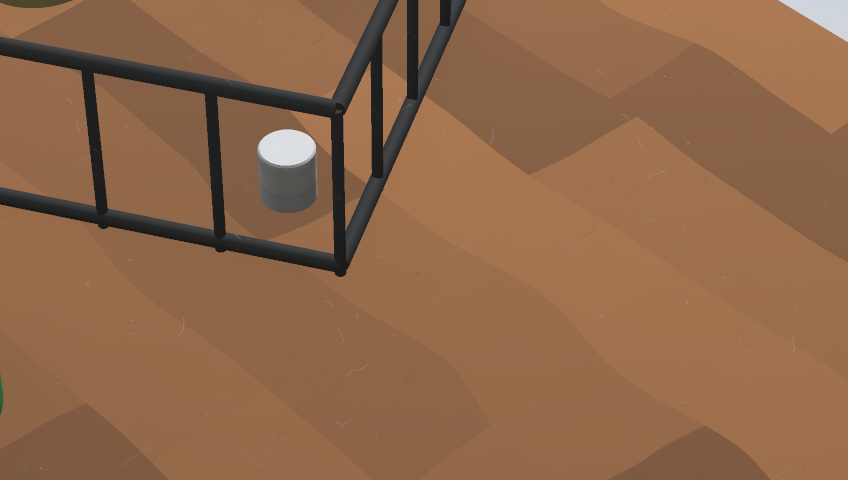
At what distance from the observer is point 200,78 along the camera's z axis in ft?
3.210

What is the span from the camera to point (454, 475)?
951mm

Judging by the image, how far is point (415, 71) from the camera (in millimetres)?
1084

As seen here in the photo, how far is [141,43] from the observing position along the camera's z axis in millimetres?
1133

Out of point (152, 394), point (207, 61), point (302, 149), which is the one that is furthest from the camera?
point (207, 61)

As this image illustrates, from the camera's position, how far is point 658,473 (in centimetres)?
95.2

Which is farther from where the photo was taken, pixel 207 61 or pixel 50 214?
pixel 207 61

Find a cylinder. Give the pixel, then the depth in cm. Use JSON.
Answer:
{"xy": [287, 171], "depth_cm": 103.8}

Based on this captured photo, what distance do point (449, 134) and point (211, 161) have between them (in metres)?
0.127

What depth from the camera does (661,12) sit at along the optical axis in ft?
3.778

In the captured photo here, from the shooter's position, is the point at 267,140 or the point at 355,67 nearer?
the point at 355,67

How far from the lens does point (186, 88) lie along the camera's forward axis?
3.217 feet

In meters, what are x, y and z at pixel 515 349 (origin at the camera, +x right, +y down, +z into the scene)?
(0.035, 0.042, 0.998)

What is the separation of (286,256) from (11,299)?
0.109 metres

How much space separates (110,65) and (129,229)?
84mm

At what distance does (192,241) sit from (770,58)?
27.2 centimetres

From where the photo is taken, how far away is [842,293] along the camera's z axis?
102.2 cm

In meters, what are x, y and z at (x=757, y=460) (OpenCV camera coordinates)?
(0.123, 0.081, 0.957)
